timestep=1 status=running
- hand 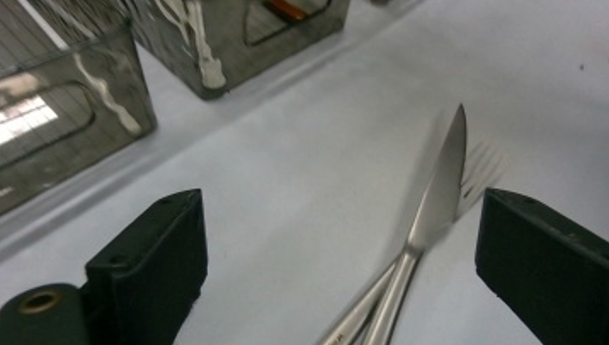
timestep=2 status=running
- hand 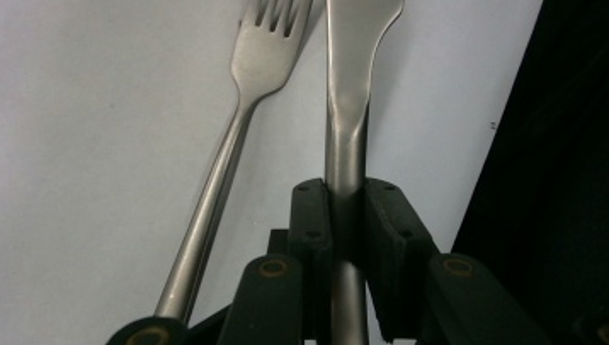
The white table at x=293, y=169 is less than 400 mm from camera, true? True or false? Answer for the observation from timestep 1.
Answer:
True
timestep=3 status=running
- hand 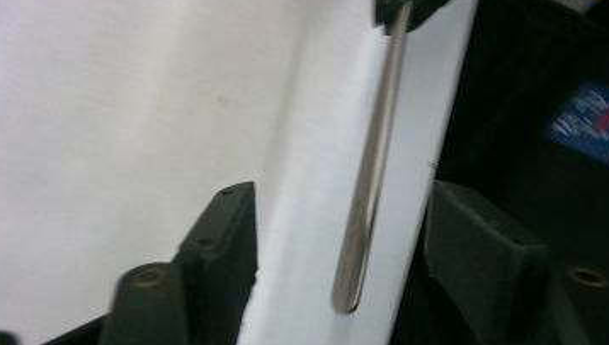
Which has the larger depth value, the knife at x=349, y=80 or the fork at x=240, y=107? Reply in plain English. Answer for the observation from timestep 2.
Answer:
The fork is farther.
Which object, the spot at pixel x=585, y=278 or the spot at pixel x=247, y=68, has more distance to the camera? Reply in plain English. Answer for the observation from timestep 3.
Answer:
The more distant is the spot at pixel x=247, y=68.
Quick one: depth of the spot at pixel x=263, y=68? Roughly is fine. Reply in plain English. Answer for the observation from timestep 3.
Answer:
About 184 mm.
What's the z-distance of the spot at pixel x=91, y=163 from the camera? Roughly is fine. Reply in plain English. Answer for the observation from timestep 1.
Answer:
Its depth is about 217 mm.
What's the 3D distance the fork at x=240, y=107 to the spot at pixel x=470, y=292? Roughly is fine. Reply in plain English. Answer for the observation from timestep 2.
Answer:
That's roughly 112 mm.
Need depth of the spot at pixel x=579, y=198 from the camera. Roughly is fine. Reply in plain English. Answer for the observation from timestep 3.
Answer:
201 mm.
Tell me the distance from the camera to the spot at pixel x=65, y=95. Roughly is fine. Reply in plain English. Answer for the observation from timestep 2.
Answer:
It's about 141 mm away.
